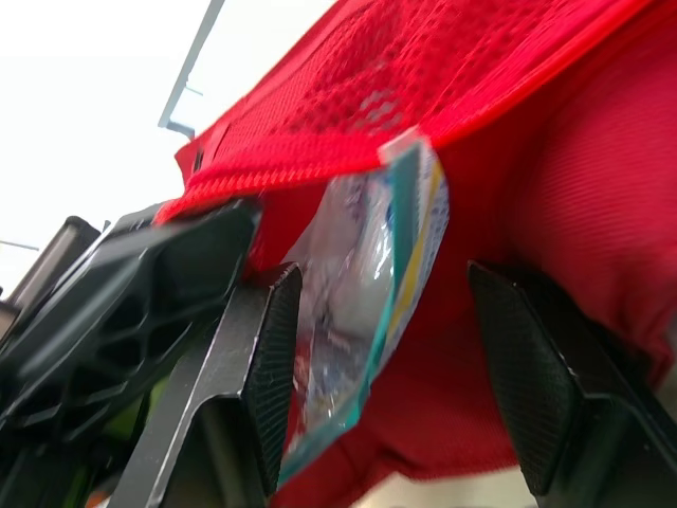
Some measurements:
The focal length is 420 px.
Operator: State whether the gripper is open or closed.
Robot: Open, jaws apart
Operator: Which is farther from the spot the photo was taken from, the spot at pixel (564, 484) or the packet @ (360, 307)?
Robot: The packet @ (360, 307)
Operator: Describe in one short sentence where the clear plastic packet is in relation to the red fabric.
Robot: The clear packet is partly tucked under the edge of the red mesh fabric.
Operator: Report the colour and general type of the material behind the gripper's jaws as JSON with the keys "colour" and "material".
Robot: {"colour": "red", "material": "fabric"}
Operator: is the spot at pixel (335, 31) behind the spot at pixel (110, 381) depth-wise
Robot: Yep
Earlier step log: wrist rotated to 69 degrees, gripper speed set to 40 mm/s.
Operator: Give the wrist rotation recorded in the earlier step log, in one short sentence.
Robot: The wrist was rotated to 69 degrees.
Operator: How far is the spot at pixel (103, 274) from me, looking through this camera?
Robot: Roughly 7.6 centimetres
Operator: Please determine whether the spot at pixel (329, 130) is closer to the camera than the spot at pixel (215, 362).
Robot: Nope
